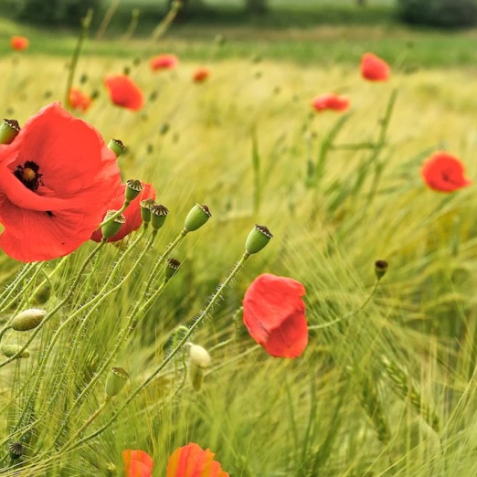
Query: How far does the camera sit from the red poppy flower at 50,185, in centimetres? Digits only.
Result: 54.8
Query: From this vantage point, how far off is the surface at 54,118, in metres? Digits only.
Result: 0.528
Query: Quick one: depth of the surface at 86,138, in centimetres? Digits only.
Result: 53.1
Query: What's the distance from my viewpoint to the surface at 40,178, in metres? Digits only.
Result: 0.548
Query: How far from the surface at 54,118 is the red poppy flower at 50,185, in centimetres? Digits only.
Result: 3.7
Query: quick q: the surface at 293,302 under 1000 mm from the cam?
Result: yes
